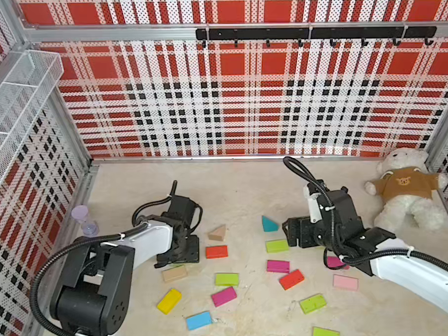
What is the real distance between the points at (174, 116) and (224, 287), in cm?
56.5
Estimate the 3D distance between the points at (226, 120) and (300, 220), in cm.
51.0
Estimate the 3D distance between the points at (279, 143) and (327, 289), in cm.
54.7
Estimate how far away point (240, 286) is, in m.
0.942
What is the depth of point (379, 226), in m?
1.013
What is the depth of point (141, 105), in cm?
112.1
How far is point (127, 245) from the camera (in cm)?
56.5
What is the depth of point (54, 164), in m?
1.099
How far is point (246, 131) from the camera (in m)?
1.220
